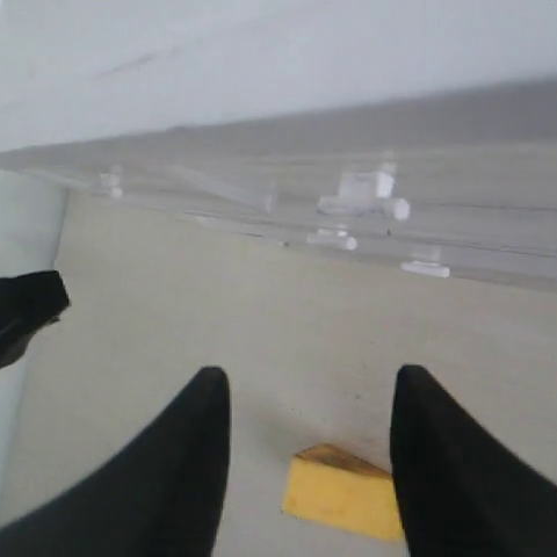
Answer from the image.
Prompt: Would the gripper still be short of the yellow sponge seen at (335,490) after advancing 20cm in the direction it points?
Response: No.

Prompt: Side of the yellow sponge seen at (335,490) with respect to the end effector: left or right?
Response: right

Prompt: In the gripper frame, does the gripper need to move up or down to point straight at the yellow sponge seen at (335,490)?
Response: Down.

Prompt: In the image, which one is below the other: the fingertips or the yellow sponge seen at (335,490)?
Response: The yellow sponge seen at (335,490).

